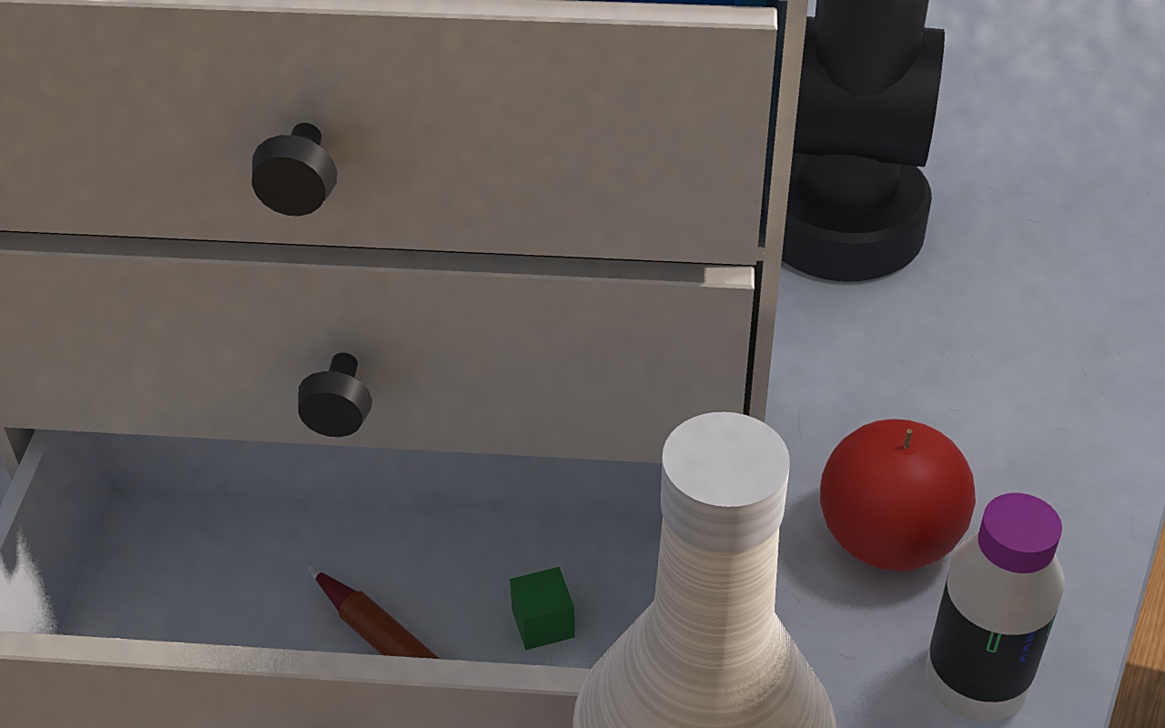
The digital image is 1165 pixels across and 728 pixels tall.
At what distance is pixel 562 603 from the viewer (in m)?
0.666

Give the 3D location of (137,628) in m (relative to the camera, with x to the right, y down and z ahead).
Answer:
(-0.198, 0.118, 0.687)

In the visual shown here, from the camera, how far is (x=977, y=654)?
24.77 inches

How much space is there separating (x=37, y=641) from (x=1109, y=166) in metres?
0.671

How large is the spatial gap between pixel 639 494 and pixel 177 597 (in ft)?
0.707

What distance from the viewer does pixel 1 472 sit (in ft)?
2.515

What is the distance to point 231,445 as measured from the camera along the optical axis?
0.716 m

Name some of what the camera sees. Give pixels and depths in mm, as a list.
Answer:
- cube (542, 608): 664 mm

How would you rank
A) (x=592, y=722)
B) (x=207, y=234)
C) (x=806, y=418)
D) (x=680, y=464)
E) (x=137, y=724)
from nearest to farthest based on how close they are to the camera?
(x=680, y=464), (x=592, y=722), (x=207, y=234), (x=137, y=724), (x=806, y=418)

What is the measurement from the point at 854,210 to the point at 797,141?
0.058 meters

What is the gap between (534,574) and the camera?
677 millimetres

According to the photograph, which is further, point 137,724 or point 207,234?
point 137,724

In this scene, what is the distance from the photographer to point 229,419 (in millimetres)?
617

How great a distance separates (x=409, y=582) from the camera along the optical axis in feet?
2.308

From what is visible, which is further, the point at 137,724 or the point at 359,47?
the point at 137,724

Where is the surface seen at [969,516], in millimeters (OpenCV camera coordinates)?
(173, 68, 690)

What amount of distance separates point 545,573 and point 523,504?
0.058 metres

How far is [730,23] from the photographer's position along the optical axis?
1.548ft
